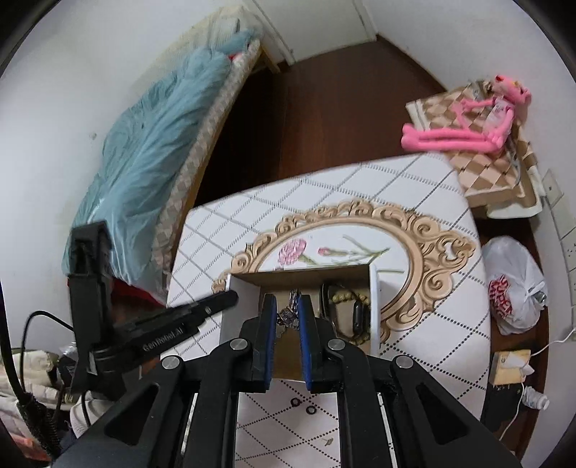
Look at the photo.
the open cardboard box @ (374, 299) depth from viewpoint = 18.8 centimetres
the teal blanket @ (144, 144) depth from viewpoint = 64.0 centimetres
the point at (446, 320) depth from viewpoint = 19.9 centimetres
the point at (292, 244) depth from viewpoint = 33.9 centimetres
the point at (135, 275) depth from viewpoint = 46.9 centimetres
